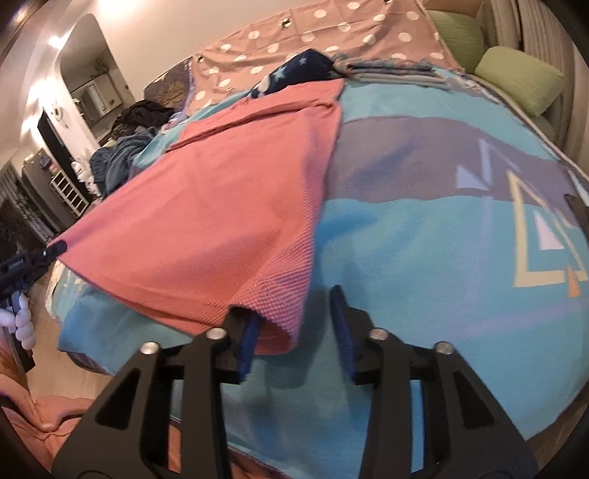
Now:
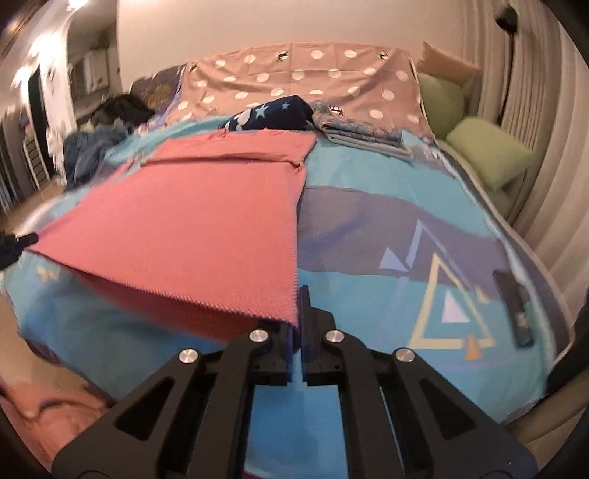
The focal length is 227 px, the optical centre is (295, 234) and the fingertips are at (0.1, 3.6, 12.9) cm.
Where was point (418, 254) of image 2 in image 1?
[493, 171]
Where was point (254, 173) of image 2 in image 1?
[284, 122]
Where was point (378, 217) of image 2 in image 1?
[434, 138]
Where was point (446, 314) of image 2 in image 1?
[542, 239]
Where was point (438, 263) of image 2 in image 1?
[515, 181]
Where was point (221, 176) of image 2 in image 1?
[250, 135]
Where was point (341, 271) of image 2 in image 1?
[412, 198]
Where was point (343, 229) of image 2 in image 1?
[397, 154]
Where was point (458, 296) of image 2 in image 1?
[546, 218]
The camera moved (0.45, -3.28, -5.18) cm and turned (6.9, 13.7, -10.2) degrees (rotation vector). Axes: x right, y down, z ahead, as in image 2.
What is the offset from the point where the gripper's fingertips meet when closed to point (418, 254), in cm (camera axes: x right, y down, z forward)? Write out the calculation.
Match in image 1: (493, 171)
Lens distortion: too large to triangulate
Depth: about 24.7 cm
Right of the camera: about 15.1 cm
Down from the camera: about 2.4 cm
Offset = (right, down, depth) - fingertips = (15.1, 2.4, 24.7) - (0.1, 3.6, 12.9) = (15.0, -1.2, 11.8) cm
Is that point where the fingertips would close? no
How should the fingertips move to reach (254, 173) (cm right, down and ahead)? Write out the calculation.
Match in image 1: (284, 122)
Lens distortion: too large to triangulate
Depth: about 35.0 cm
Right of the camera: about -6.6 cm
Down from the camera: about -9.7 cm
Offset = (right, down, depth) - fingertips = (-6.6, -9.7, 35.0) - (0.1, 3.6, 12.9) = (-6.7, -13.3, 22.1) cm
Is that point where the fingertips would close? no
